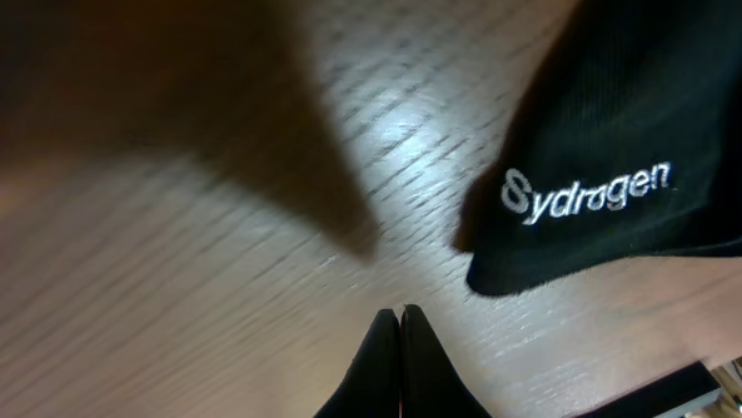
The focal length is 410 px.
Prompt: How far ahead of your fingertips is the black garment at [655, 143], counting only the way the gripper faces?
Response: Estimated 2.5 centimetres.

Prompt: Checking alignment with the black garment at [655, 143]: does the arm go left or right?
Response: My answer: right.

